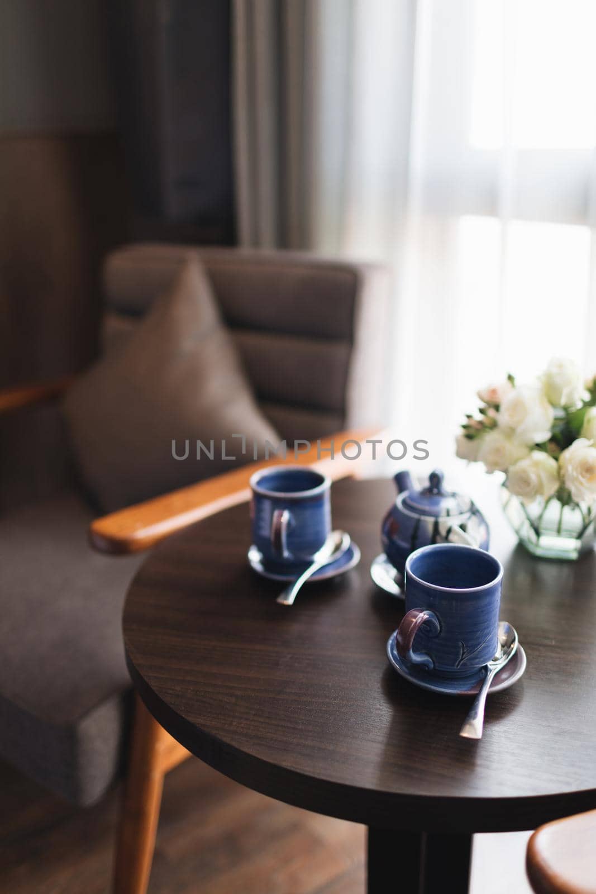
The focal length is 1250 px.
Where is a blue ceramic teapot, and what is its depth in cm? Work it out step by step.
Pixel: (430, 519)
Edge pixels: (382, 524), (482, 514)
Size in the image = sqrt((482 - 382)^2 + (524 - 514)^2) = 100 px
True size: about 11.0 cm
Depth = focal length * true size / size in the image = 1250 * 11.0 / 100 = 137.5 cm
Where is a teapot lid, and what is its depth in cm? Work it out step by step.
Pixel: (436, 499)
Edge pixels: (404, 494), (471, 503)
Size in the image = sqrt((471 - 404)^2 + (503 - 494)^2) = 68 px
True size: about 7.5 cm
Depth = focal length * true size / size in the image = 1250 * 7.5 / 68 = 137.9 cm
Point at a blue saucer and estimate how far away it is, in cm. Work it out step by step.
Pixel: (457, 682)
Edge pixels: (396, 670), (518, 679)
Size in the image = sqrt((518 - 396)^2 + (679 - 670)^2) = 122 px
True size: about 12.0 cm
Depth = focal length * true size / size in the image = 1250 * 12.0 / 122 = 123.0 cm
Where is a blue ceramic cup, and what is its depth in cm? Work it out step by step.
Pixel: (451, 609)
Edge pixels: (443, 675), (457, 543)
Size in the image = sqrt((457 - 443)^2 + (675 - 543)^2) = 133 px
True size: about 12.8 cm
Depth = focal length * true size / size in the image = 1250 * 12.8 / 133 = 120.3 cm
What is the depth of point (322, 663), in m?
1.294
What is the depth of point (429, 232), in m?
2.317
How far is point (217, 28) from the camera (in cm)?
259.2
